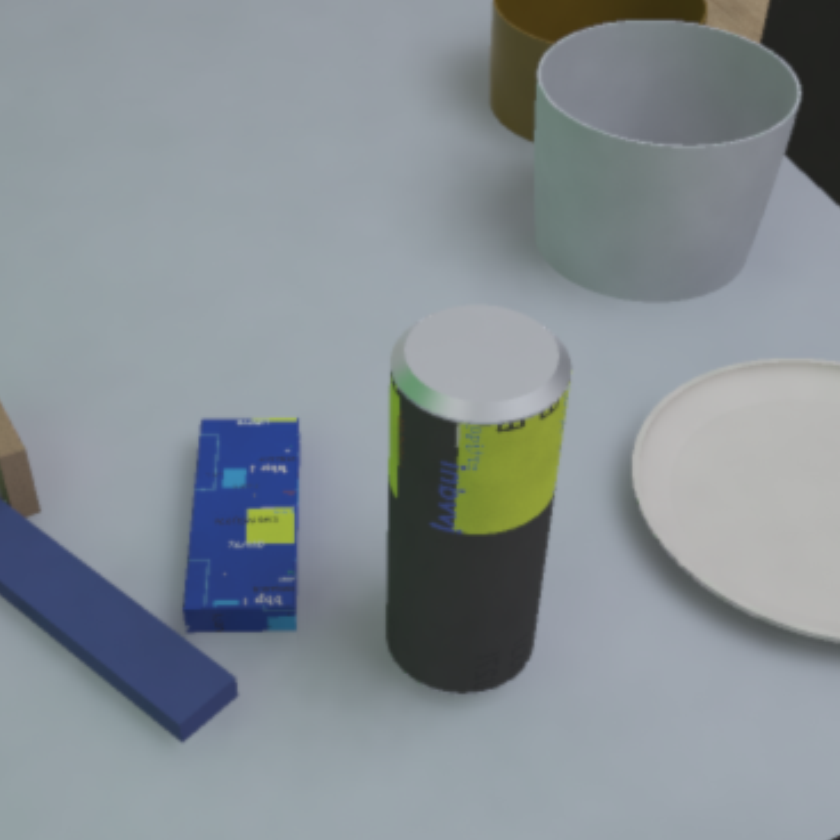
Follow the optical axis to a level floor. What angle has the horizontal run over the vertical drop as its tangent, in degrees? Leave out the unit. 48
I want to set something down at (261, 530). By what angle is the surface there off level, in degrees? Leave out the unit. 0
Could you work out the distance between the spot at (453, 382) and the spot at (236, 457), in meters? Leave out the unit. 0.171
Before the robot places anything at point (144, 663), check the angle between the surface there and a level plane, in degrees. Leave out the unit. 0
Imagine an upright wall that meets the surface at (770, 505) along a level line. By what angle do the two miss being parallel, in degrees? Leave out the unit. 90
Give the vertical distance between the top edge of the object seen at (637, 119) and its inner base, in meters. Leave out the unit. 0.081
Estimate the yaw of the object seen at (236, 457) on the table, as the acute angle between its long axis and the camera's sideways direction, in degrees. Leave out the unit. 87
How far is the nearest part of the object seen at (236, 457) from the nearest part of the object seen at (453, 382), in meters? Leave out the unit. 0.032
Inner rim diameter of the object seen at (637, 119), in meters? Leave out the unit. 0.114
